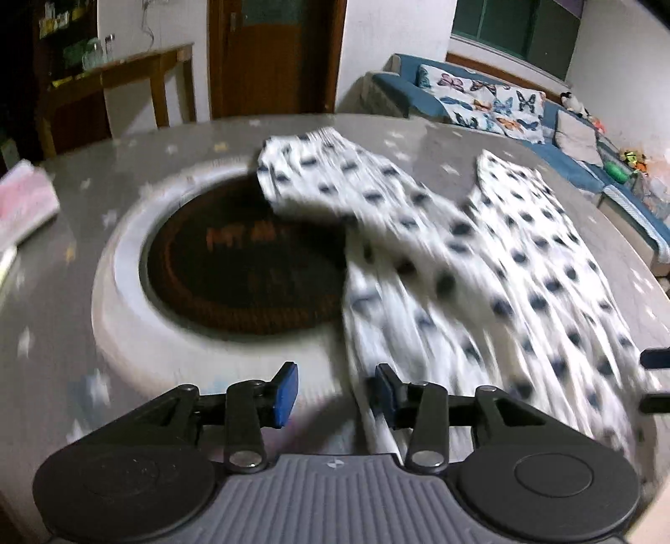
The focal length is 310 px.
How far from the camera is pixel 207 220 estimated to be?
27.8 cm

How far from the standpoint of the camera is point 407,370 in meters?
0.177

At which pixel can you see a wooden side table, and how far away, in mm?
(147, 71), 901 mm

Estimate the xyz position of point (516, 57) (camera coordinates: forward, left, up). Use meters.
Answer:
(2.034, -1.823, 2.386)

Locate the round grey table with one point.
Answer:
(63, 293)

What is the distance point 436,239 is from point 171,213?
0.260 metres

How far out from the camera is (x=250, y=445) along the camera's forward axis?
6.1 centimetres

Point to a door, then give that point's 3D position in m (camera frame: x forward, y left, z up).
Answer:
(272, 55), at (1.677, 0.446, 1.682)

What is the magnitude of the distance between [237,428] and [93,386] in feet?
0.537

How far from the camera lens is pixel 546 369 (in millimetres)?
175

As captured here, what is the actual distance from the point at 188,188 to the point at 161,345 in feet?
0.675

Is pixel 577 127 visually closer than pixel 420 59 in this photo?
No

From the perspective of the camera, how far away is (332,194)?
0.298m

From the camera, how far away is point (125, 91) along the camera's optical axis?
1419 millimetres

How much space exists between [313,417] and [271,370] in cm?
4.0

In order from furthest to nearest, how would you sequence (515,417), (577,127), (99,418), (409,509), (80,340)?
(577,127) → (80,340) → (99,418) → (515,417) → (409,509)

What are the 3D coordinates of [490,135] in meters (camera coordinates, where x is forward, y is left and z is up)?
(0.573, -0.347, 0.357)

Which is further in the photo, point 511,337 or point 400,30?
point 400,30

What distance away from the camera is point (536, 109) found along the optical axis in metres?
1.768

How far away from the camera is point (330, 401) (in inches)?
6.91
